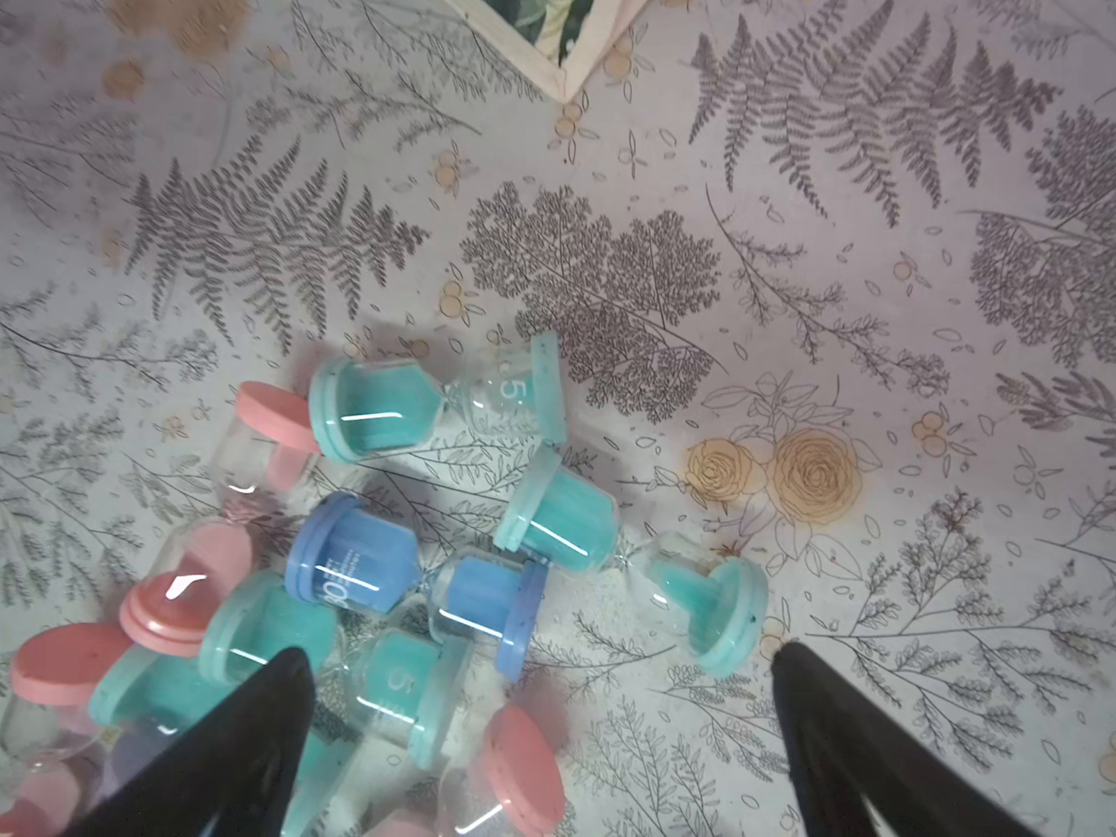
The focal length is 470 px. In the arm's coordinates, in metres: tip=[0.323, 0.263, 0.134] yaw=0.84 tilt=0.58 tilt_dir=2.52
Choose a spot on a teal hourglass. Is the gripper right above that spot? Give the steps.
Teal hourglass: pixel (567, 522)
Spot straight below the gripper: (559, 575)
Offset right in the image: about 0.004 m
Offset up in the image: about 0.021 m
Image right, in the arm's axes = (cos(yaw), sin(yaw)) = (cos(0.84), sin(0.84)) = (0.667, 0.745)
Image up, in the arm's axes = (-sin(yaw), cos(yaw)) = (-0.745, 0.667)
Move = offset right * image right + offset up * image up = 0.004 * (0.667, 0.745) + 0.021 * (-0.745, 0.667) = (-0.013, 0.017) m
Goal = tip + move = (0.323, 0.263) + (-0.013, 0.017) = (0.310, 0.280) m
Length of the move = sqrt((-0.013)^2 + 0.017^2) = 0.021 m
Lined up (within 0.02 m)? 0.021 >= 0.02, so no
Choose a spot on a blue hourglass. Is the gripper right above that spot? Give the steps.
Blue hourglass: pixel (415, 573)
Spot straight below the gripper: (559, 575)
Offset right in the image: about -0.061 m
Offset up in the image: about -0.002 m
Image right, in the arm's axes = (cos(yaw), sin(yaw)) = (cos(0.84), sin(0.84)) = (0.667, 0.745)
Image up, in the arm's axes = (-sin(yaw), cos(yaw)) = (-0.745, 0.667)
Move = offset right * image right + offset up * image up = -0.061 * (0.667, 0.745) + (-0.002) * (-0.745, 0.667) = (-0.039, -0.047) m
Goal = tip + move = (0.323, 0.263) + (-0.039, -0.047) = (0.284, 0.216) m
Length of the move = sqrt((-0.039)^2 + (-0.047)^2) = 0.061 m
Lined up (within 0.02 m)? 0.061 >= 0.02, so no
